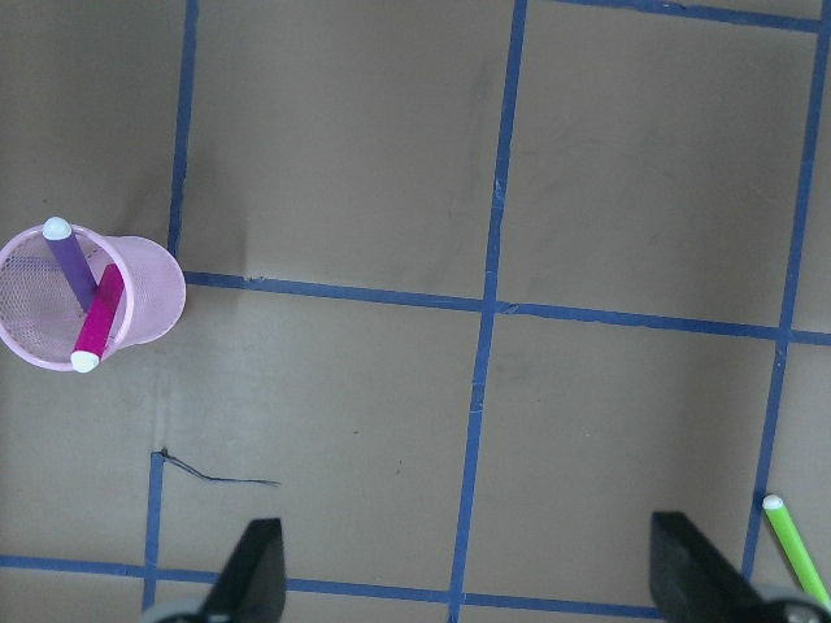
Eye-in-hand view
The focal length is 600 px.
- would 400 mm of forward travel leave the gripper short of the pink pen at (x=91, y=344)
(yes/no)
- No
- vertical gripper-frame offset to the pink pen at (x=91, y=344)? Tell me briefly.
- Approximately 16 mm up.
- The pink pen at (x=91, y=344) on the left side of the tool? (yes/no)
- Yes
